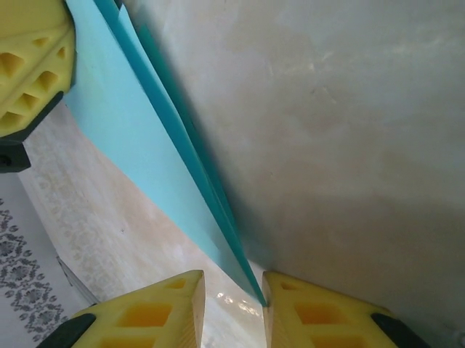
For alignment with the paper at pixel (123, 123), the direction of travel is left.
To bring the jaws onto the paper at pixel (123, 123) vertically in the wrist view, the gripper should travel 4.2 centimeters up.
